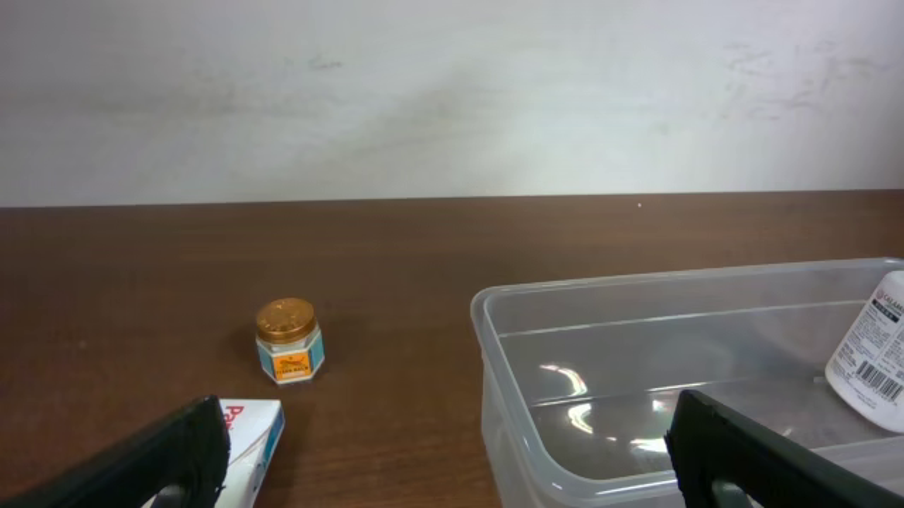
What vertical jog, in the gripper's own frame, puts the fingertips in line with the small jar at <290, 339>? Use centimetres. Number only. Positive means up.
-11
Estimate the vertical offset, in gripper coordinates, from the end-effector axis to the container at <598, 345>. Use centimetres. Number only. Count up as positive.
-11
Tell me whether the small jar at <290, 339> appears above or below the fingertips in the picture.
above
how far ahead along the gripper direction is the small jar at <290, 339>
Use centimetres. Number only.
18
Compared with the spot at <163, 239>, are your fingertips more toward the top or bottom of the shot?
bottom
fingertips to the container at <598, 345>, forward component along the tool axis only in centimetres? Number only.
17
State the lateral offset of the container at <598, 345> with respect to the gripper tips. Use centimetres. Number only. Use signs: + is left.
-9
